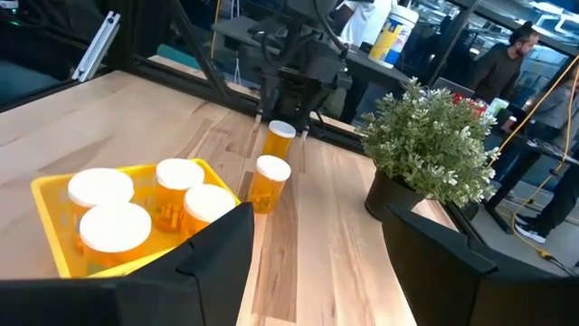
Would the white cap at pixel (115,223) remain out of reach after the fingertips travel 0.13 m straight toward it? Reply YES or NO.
YES
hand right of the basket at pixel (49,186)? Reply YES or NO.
YES
